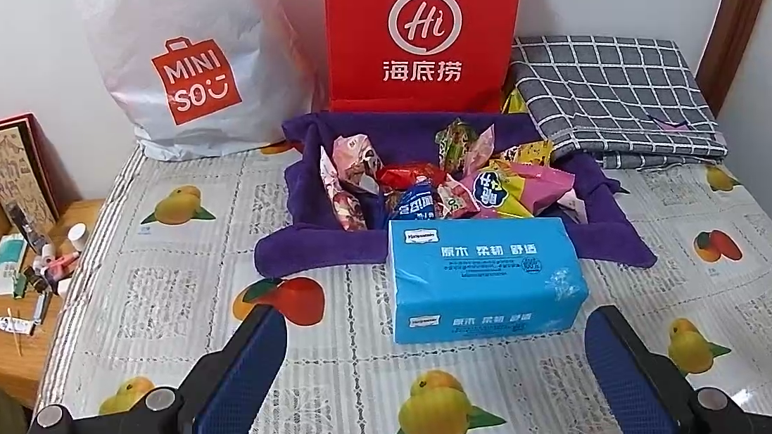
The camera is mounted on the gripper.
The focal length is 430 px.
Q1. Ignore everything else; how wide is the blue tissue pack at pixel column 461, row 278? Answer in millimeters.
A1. Something like 99 mm.

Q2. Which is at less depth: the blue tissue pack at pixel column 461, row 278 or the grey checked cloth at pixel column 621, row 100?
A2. Going with the blue tissue pack.

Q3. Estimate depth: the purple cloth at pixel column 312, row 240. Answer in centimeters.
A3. Roughly 37.1 cm from the viewpoint.

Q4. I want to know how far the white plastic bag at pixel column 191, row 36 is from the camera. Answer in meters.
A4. Roughly 0.382 m from the viewpoint.

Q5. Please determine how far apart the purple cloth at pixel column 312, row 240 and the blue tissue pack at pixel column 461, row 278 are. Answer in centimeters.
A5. Estimated: 13.9 cm.

